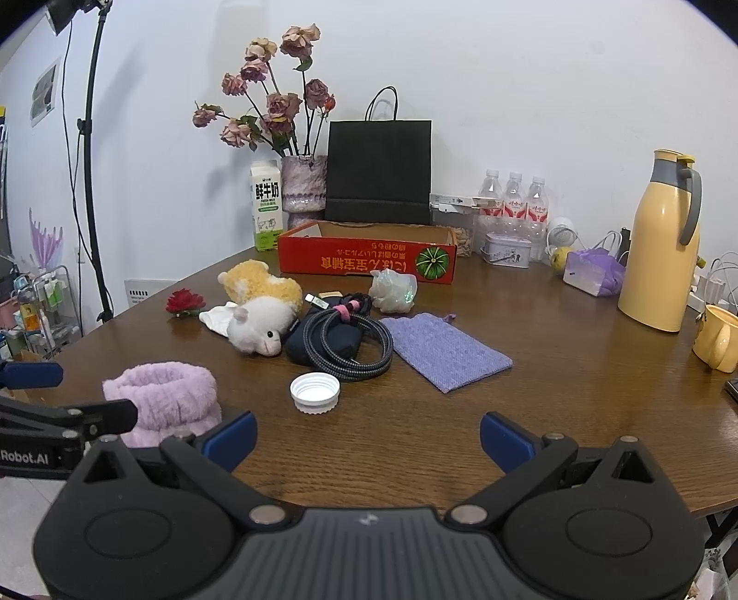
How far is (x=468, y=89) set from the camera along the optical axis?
2.307ft

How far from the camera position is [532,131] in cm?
71.4

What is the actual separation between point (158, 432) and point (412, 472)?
0.592 ft

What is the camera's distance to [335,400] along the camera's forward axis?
279mm

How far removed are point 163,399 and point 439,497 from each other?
196 millimetres

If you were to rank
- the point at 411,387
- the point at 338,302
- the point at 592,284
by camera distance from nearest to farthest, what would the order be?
the point at 411,387 → the point at 338,302 → the point at 592,284

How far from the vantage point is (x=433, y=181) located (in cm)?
83.5

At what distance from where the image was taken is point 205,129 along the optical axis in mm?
877

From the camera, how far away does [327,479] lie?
0.213 m

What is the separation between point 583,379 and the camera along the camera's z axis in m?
0.321

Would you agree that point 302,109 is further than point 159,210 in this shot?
No

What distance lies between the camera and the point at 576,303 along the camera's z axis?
54.3 cm

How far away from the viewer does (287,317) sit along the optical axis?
37.0cm

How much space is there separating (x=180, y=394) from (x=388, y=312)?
0.298 m

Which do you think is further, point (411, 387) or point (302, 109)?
point (302, 109)

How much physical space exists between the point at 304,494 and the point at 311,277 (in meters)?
0.468

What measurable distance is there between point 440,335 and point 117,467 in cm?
35.6

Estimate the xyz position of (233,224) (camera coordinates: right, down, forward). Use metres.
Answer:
(-0.442, -0.349, 1.003)

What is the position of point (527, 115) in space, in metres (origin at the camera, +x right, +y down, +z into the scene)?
(0.411, -0.569, 0.696)

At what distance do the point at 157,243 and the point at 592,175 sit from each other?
1.464 m

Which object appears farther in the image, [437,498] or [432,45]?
[432,45]

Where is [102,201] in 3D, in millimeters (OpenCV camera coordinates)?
(-1148, -560, 1055)

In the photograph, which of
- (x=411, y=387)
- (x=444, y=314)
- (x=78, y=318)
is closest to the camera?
(x=411, y=387)
